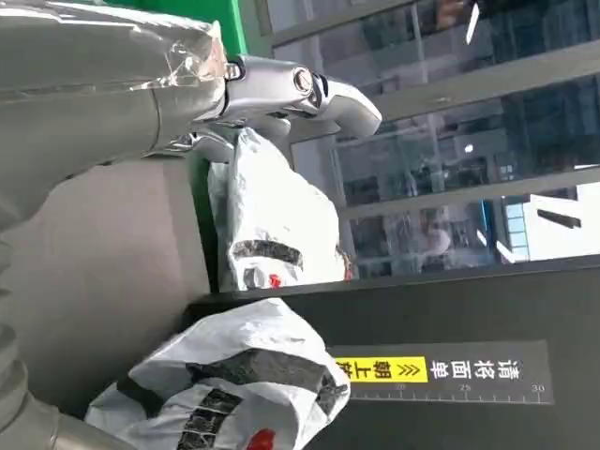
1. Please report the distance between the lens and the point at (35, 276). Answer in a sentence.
The point at (35, 276) appears at a camera distance of 0.225 meters.
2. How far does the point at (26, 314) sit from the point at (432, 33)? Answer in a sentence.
The point at (26, 314) lies at a distance from the point at (432, 33) of about 1.893 meters.
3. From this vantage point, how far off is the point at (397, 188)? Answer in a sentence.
The distance from the camera to the point at (397, 188) comes out to 1.877 meters.
